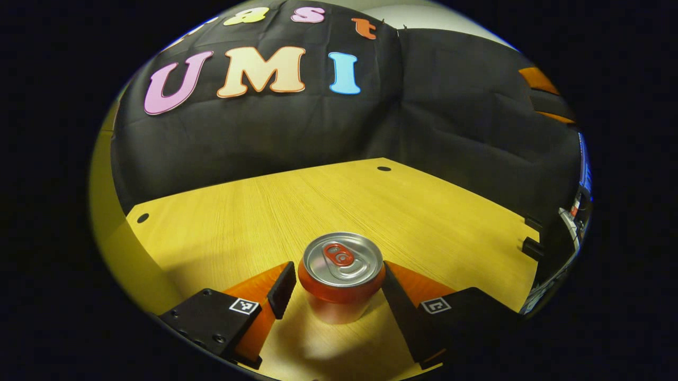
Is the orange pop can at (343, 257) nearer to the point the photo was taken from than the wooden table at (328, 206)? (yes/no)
yes

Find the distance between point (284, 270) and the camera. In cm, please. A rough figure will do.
12 cm from the camera.

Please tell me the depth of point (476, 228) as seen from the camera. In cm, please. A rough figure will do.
It's 28 cm away.

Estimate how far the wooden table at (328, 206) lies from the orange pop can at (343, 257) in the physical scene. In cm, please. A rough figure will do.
Close to 25 cm.

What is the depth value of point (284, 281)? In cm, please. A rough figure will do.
11 cm from the camera.

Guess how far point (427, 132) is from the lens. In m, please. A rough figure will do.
I'd estimate 0.69 m.

